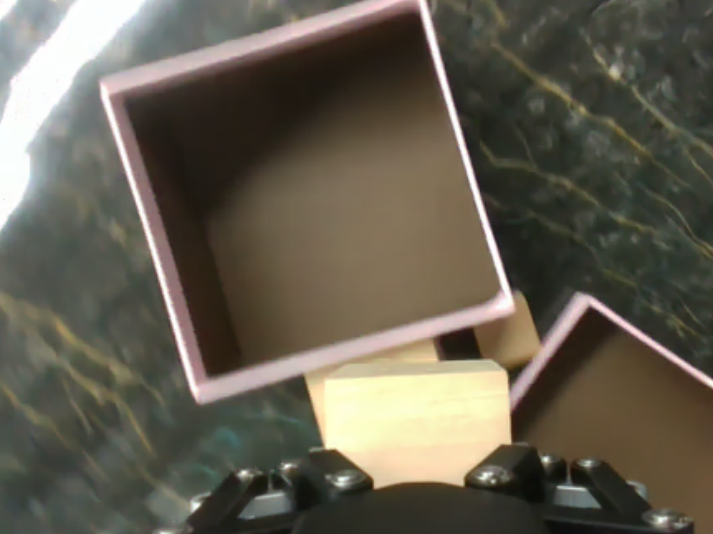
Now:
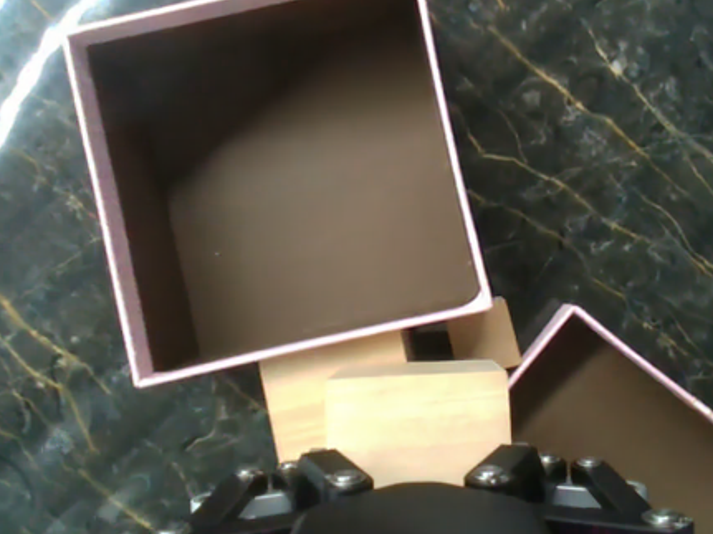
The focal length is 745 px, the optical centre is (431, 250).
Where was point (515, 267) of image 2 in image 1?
[530, 263]
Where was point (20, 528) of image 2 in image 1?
[88, 525]
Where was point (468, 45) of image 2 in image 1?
[475, 61]
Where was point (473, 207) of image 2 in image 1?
[488, 210]
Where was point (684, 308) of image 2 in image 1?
[690, 290]
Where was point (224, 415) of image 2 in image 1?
[271, 416]
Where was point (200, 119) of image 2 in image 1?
[228, 144]
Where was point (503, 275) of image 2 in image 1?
[520, 272]
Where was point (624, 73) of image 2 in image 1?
[622, 76]
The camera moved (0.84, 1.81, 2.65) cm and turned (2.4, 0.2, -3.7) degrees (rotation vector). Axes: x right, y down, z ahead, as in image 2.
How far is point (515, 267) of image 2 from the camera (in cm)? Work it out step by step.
Same point in image 1: (530, 263)
Lens distortion: small
Corrected for the turn = (530, 263) rotated by (-2.4, -0.2, 3.7) degrees = (525, 301)
Shift in y = 301 - 267 = 34 px
Pixels from centre = 301 - 250 = 51 px
Depth = (focal length · move down - pixels from centre · move ahead) / shift = (745 · 1.81 - 51 · 2.65) / 34 = (1348.45 - 135.15) / 34 = 1213.3 / 34 = 35.7 cm
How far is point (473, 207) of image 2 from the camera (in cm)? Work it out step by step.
Same point in image 1: (488, 210)
Lens distortion: small
Corrected for the turn = (488, 210) rotated by (-2.4, -0.2, 3.7) degrees = (487, 245)
Shift in y = 245 - 207 = 38 px
Pixels from centre = 245 - 250 = -5 px
Depth = (focal length · move down - pixels from centre · move ahead) / shift = (745 · 1.81 - (-5) · 2.65) / 38 = (1348.45 - (-13.25)) / 38 = 1361.7 / 38 = 35.8 cm
